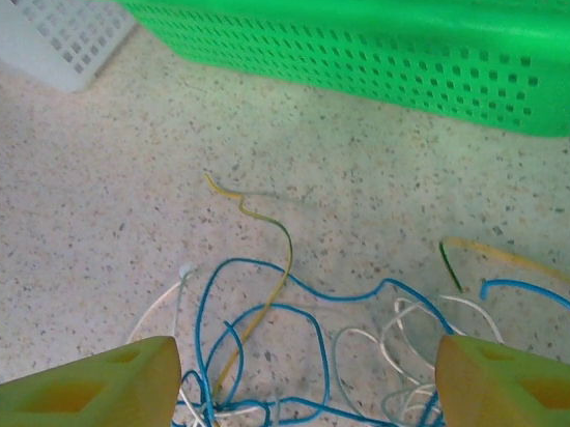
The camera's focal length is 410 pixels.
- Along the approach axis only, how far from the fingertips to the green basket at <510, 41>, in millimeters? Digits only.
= 60
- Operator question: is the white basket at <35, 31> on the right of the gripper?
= No
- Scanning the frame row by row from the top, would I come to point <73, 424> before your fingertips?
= No
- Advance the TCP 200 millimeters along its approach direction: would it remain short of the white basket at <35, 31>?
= Yes
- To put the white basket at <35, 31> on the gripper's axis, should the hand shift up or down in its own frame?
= up
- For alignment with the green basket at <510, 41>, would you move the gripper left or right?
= right
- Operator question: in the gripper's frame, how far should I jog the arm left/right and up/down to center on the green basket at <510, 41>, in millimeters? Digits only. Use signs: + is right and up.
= (60, 63)
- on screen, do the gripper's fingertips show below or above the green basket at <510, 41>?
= Below
